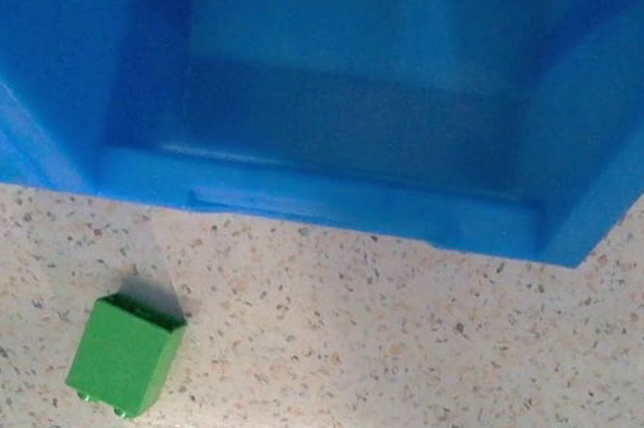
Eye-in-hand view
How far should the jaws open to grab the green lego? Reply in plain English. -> A gripper closing on the green lego needs an opening of about 3.4 centimeters.
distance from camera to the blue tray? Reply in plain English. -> The blue tray appears at a camera distance of 19.7 centimeters.
